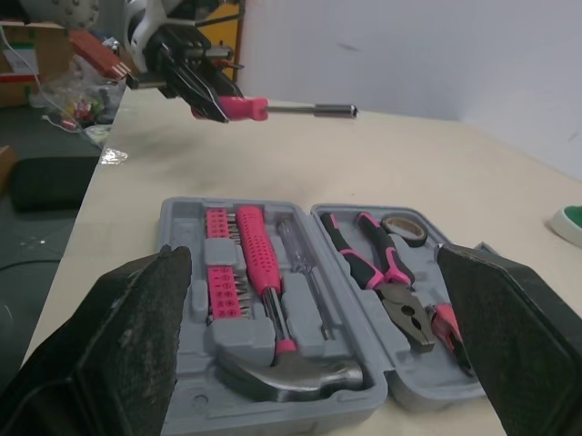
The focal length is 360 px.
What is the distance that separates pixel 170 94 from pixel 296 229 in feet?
0.58

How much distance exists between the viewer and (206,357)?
18.4cm

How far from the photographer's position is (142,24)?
1.012ft

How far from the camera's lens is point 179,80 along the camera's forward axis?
30.6cm

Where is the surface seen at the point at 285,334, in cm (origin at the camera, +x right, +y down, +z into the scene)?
(-0.4, 6.6, 20.4)

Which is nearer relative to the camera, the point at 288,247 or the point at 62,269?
the point at 62,269

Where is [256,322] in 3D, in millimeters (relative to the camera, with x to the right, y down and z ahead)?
(-20, 59, 206)

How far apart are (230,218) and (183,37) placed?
0.16 metres

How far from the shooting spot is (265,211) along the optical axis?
309 millimetres

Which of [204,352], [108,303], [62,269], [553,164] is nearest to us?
[108,303]

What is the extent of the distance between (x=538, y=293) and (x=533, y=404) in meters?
0.02

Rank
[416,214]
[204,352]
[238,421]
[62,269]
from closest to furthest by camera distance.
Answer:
[238,421] → [204,352] → [62,269] → [416,214]

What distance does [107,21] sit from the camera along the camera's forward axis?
0.33 metres

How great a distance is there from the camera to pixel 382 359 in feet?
0.65

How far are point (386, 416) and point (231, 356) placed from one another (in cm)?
8.5

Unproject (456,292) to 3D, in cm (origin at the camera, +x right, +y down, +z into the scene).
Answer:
(4.1, 1.8, 9.0)

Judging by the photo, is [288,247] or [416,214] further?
[416,214]

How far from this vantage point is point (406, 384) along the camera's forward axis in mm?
189

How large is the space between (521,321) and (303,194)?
324 mm

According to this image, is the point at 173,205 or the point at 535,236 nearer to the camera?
the point at 173,205

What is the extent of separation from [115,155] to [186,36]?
0.15 metres

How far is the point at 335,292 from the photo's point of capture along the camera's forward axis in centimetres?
23.5

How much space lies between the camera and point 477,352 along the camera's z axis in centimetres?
7.9
